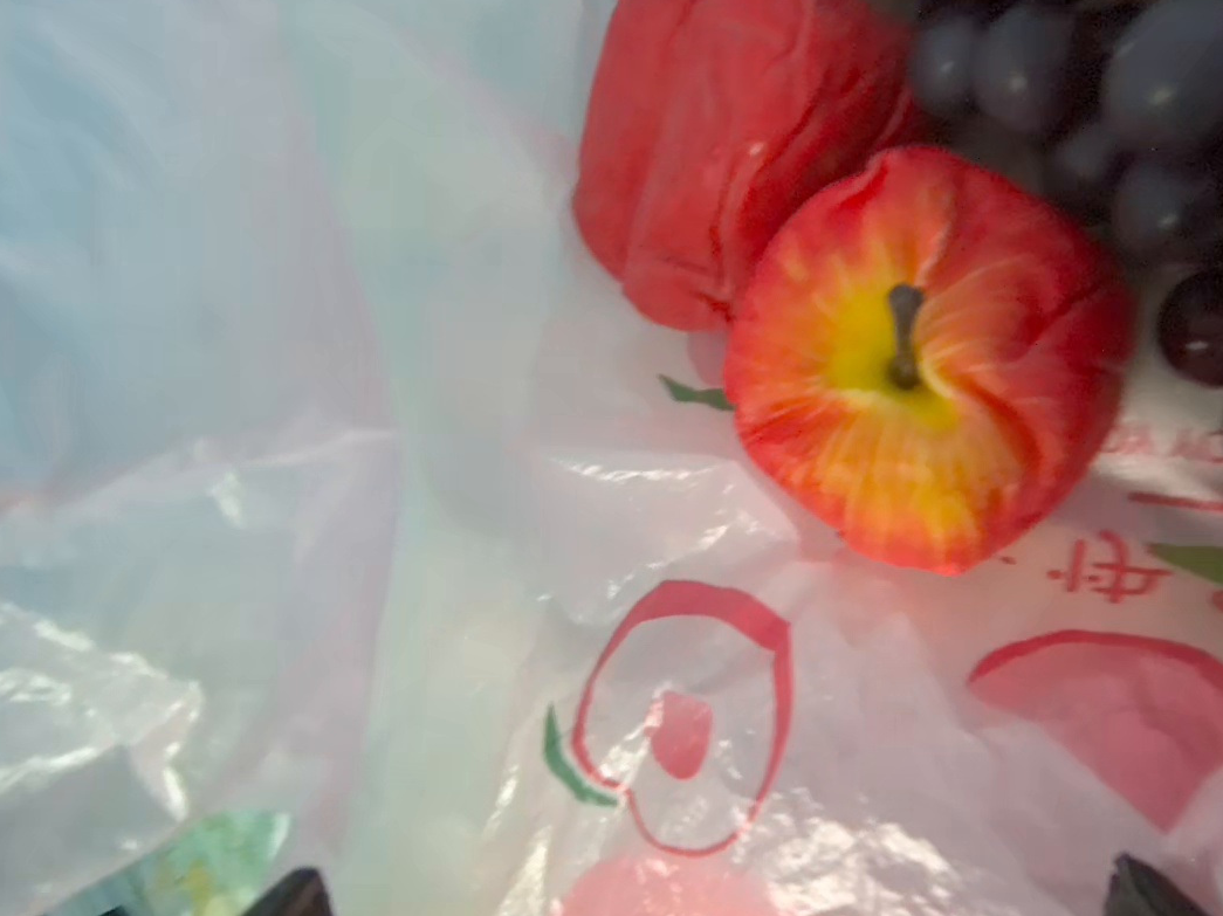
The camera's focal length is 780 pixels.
Q1. If I exchange the positions of the red apple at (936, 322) and the dark round fruit at (1217, 317), which way does the red apple travel in this photo, right or left?
A1. right

Q2. Pushed sideways the short way to the frame's border, which border does the dark round fruit at (1217, 317) hit, right or left?
A2. right

Q3. Sweeping your eyes across from the right edge, would the red apple be seen after or before the midpoint?
A3. before

